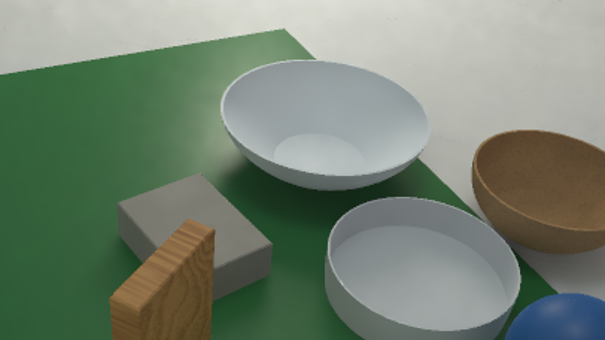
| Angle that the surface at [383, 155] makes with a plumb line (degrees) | 53 degrees |
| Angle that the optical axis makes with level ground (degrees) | 36 degrees |
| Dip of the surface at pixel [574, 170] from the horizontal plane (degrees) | 61 degrees |
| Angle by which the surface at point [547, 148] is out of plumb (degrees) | 14 degrees |
